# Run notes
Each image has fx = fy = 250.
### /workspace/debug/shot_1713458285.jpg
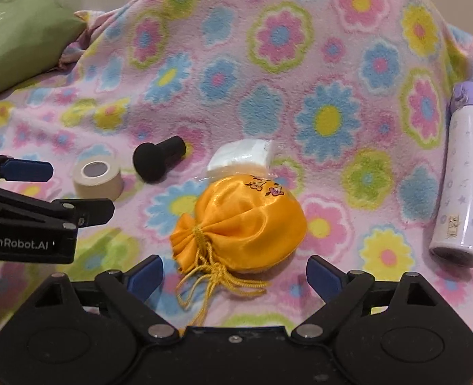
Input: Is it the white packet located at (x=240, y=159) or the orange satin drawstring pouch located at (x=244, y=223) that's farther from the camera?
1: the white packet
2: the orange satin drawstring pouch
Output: 1
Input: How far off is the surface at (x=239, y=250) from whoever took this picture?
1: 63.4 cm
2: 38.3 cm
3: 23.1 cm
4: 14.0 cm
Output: 4
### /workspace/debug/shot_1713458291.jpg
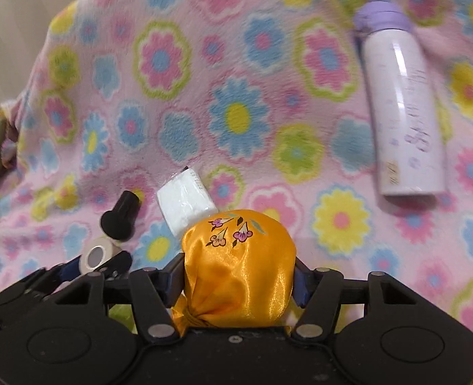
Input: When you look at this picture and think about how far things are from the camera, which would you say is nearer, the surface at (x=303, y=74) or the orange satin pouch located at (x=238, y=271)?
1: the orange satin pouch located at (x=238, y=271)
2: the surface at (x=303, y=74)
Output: 1
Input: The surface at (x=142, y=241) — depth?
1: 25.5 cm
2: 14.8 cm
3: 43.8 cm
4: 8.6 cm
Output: 1
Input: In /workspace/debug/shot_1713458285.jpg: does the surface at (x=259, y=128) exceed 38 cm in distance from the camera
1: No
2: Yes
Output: 1
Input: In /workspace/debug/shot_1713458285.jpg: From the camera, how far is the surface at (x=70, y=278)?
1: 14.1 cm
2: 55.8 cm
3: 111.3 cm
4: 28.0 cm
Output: 1
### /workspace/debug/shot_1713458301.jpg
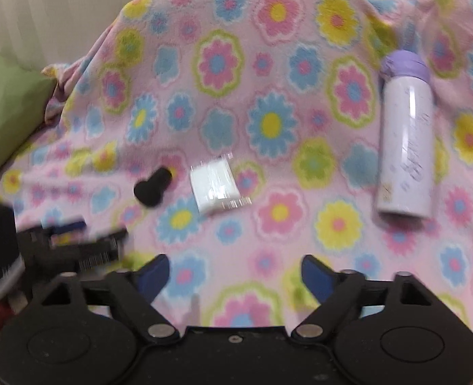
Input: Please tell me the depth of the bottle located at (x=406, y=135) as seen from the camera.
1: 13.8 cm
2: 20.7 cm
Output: 2
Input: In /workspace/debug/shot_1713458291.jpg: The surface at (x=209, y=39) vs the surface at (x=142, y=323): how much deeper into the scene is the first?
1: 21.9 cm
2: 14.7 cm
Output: 2
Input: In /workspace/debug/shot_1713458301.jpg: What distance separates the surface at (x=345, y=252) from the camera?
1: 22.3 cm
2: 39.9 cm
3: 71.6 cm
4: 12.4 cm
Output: 1
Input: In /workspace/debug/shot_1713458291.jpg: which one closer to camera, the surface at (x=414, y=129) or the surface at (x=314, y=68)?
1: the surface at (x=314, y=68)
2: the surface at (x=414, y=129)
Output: 2
